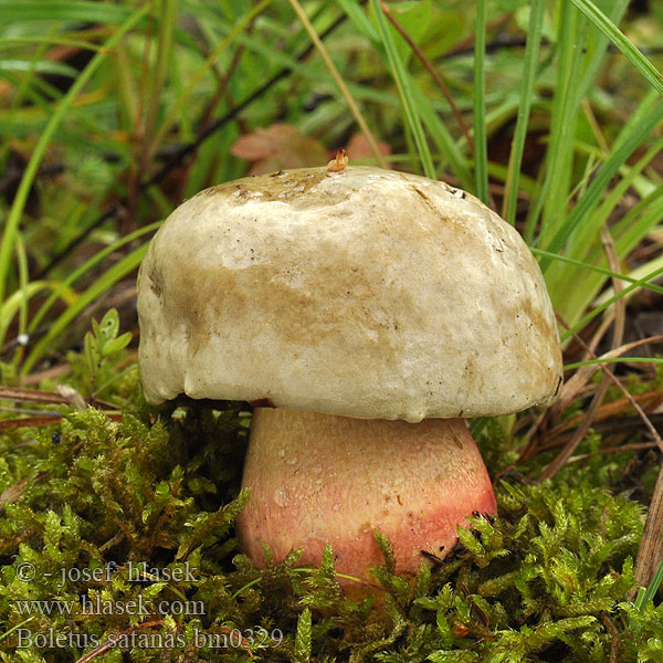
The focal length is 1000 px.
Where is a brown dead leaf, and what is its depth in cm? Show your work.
Position in the image: (280, 149)
Opposite edges: (231, 148), (326, 150)
Span in pixels = √((326 − 231)² + (150 − 148)²) = 95 px
True span ≈ 4.6 cm
Distance from the camera = focal length × true span ÷ span in pixels = 1000 × 4.6 ÷ 95 = 48.4 cm
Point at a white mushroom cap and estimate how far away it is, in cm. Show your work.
Position in the image: (347, 300)
Opposite edges: (138, 283), (553, 316)
Span in pixels = √((553 − 138)² + (316 − 283)²) = 416 px
True span ≈ 11.9 cm
Distance from the camera = focal length × true span ÷ span in pixels = 1000 × 11.9 ÷ 416 = 28.6 cm
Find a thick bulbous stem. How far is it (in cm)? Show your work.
Position in the image: (359, 487)
Opposite edges: (244, 485), (492, 487)
Span in pixels = √((492 − 244)² + (487 − 485)²) = 248 px
True span ≈ 7.7 cm
Distance from the camera = focal length × true span ÷ span in pixels = 1000 × 7.7 ÷ 248 = 31.0 cm
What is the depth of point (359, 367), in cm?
27.7
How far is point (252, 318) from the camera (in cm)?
28.2
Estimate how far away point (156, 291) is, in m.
0.315
